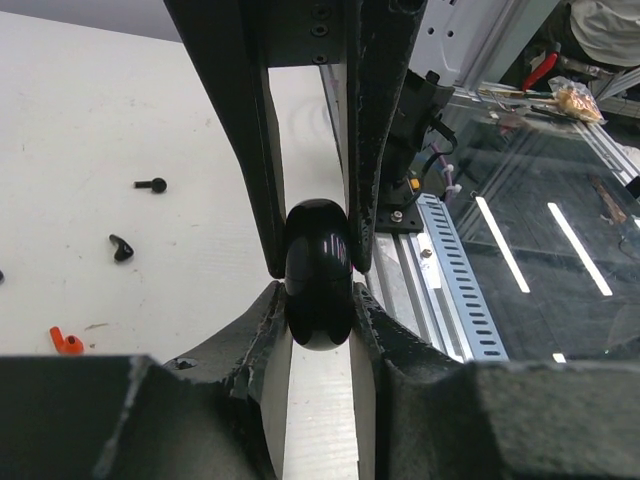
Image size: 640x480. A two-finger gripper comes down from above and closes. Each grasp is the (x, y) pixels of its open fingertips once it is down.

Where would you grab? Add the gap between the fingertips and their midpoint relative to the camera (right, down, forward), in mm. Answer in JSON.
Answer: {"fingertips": [[94, 257], [150, 248]], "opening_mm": 46, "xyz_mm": [-175, 8, 346]}

